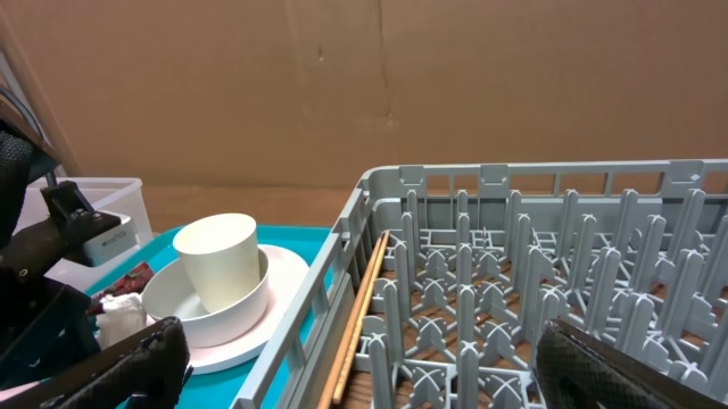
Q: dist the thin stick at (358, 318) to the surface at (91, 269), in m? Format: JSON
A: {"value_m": 0.343}
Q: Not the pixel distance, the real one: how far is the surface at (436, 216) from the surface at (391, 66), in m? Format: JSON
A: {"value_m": 0.249}
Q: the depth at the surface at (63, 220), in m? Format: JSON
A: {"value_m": 0.269}
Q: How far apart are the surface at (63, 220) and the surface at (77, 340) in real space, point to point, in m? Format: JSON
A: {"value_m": 0.088}
